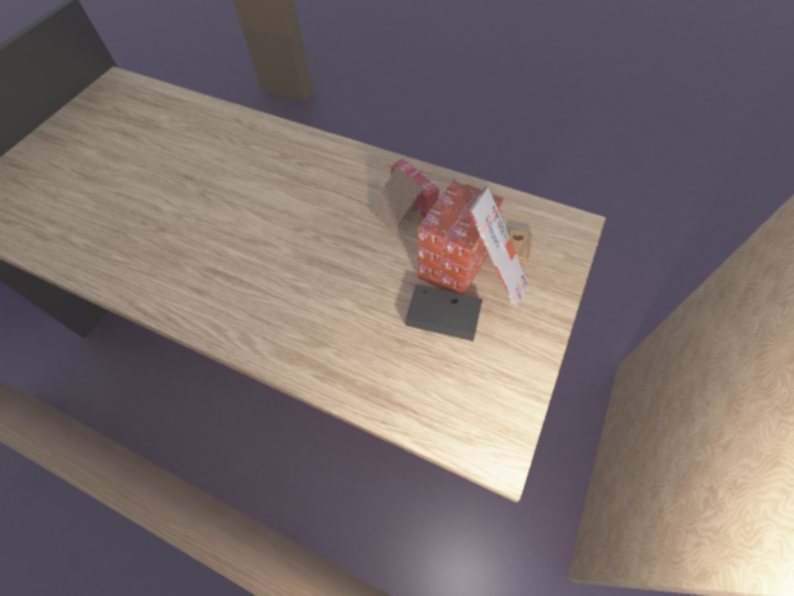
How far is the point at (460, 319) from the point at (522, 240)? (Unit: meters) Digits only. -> 0.249
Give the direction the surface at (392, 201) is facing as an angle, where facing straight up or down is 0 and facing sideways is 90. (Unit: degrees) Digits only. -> 44
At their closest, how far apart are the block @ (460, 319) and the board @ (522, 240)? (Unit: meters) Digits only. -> 0.131
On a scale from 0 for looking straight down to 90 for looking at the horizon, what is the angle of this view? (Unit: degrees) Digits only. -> 30
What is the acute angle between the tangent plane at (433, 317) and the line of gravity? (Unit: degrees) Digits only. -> 90
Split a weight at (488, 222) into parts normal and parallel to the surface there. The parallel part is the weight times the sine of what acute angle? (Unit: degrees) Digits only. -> 60
